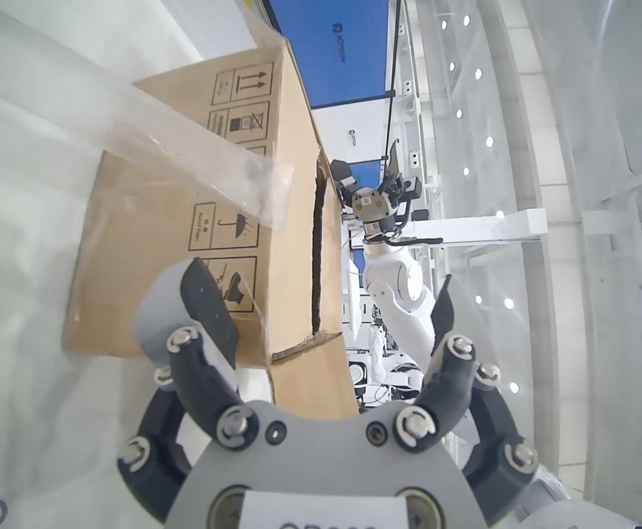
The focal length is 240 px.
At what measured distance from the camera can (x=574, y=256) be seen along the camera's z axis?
13.619 feet

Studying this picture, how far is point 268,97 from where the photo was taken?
0.167 m

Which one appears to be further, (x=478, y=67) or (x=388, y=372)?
(x=478, y=67)

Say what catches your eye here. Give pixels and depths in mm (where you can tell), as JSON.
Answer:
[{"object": "box", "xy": [200, 215], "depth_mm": 157}, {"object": "clear plastic sheet", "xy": [200, 149]}]

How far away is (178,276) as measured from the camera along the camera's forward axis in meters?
0.091

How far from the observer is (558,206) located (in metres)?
4.215

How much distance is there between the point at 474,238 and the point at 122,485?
242.36 inches

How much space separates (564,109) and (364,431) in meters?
6.481

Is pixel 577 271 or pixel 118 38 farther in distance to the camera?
pixel 577 271

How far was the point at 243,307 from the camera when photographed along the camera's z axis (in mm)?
142

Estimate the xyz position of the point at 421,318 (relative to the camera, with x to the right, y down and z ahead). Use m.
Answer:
(0.164, 0.095, 0.417)

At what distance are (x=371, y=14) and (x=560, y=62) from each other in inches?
180.59

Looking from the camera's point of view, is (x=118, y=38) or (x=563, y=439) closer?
(x=118, y=38)

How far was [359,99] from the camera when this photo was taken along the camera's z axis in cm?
288.3

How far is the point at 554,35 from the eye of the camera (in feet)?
12.207

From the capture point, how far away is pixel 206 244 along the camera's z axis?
152 mm

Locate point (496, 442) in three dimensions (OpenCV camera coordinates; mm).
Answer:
(47, 50, 62)

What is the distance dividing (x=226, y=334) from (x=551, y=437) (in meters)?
6.913
